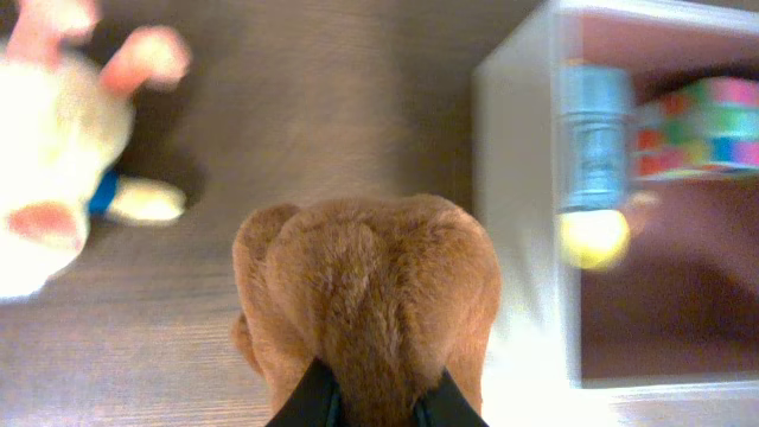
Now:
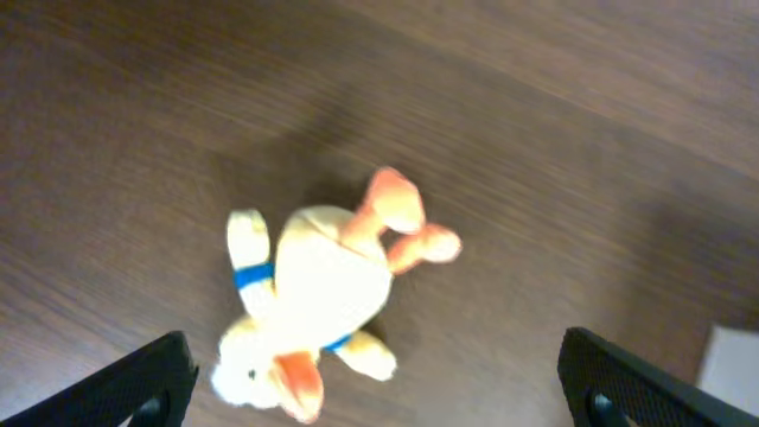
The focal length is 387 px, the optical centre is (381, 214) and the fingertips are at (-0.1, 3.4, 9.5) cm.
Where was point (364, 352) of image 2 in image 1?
[147, 199]
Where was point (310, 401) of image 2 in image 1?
[60, 241]
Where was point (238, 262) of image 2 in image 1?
out of view
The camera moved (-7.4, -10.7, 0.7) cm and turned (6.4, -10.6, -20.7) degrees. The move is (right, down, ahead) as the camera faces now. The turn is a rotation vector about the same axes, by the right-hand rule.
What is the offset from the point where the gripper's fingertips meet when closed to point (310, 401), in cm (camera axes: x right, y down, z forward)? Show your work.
Same point in image 1: (60, 241)
Lens distortion: small
Without the rotation = (60, 241) rotated by (-6.4, 10.6, 20.7) degrees = (167, 188)
Shift in y = 188 - 401 = -213 px
Pixels from centre = 188 - 214 = -26 px
Depth = (focal length * move down - pixels from centre * move ahead) / shift = (387 * (-10.7) - (-26) * 0.7) / (-213) = (-4140.9 - (-18.2)) / (-213) = -4122.7 / (-213) = 19.4 cm
Right of the camera = (x - centre x) * depth / focal length = (310 - 381) * 19.4 / 387 = -3.6 cm
Down from the camera = (y - centre y) * depth / focal length = (401 - 214) * 19.4 / 387 = 9.4 cm
Offset = (right, down, depth) - fingertips = (-3.6, 9.4, 19.4) - (-0.1, 3.4, 9.5) = (-3.5, 6.0, 9.9) cm
Is that point where the fingertips would close? no
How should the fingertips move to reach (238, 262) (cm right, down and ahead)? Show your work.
Same point in image 1: out of view, so can't triangulate
Depth ~ 19.8 cm
Right of the camera = (x - centre x) * depth / focal length = (238 - 381) * 19.8 / 387 = -7.3 cm
Down from the camera = (y - centre y) * depth / focal length = (262 - 214) * 19.8 / 387 = 2.5 cm
Offset = (right, down, depth) - fingertips = (-7.3, 2.5, 19.8) - (-0.1, 3.4, 9.5) = (-7.2, -0.9, 10.3) cm
Is that point where the fingertips would close? no
